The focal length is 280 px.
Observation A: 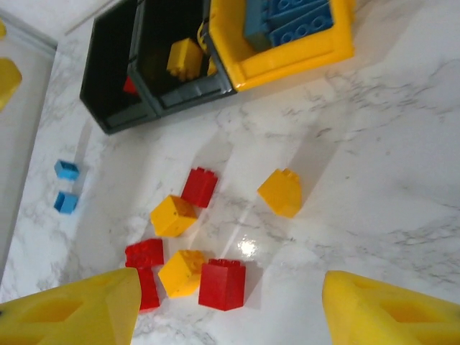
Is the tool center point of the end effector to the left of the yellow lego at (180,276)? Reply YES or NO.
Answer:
NO
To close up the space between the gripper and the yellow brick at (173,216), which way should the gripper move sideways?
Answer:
Left
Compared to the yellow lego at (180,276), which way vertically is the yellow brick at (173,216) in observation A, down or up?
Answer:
Up
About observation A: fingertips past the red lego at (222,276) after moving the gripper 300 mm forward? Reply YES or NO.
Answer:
YES
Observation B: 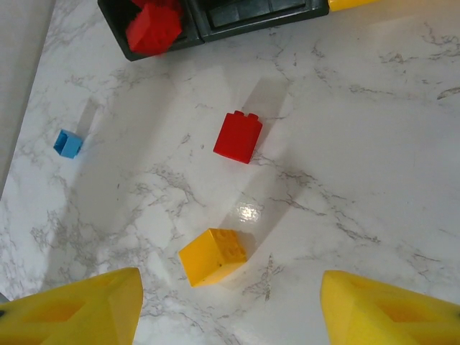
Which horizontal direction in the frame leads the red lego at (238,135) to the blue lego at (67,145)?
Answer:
Left
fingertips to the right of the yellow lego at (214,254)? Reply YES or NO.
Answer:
YES
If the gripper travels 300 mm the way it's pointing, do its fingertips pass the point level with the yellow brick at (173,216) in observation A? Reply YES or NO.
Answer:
YES
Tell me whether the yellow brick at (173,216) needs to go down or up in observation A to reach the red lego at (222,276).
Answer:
Down
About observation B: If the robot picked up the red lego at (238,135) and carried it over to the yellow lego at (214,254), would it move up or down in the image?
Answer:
Down
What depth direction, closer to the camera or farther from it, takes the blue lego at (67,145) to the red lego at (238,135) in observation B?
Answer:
Closer
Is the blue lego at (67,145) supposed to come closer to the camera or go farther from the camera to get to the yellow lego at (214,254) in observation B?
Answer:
Closer
